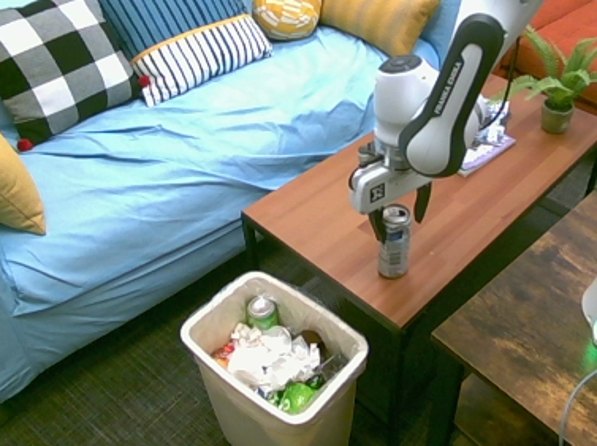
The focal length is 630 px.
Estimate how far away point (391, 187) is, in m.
1.065
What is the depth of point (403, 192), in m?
1.088
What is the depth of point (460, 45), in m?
0.809
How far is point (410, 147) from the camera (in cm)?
89.1
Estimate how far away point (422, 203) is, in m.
1.148
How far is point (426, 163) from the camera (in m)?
0.886
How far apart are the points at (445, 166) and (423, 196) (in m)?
0.267
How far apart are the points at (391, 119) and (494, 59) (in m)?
0.227
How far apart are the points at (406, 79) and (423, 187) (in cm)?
25.9
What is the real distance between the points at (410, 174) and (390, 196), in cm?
5.2
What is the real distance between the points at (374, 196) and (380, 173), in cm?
4.5
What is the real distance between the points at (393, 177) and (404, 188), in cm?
3.9
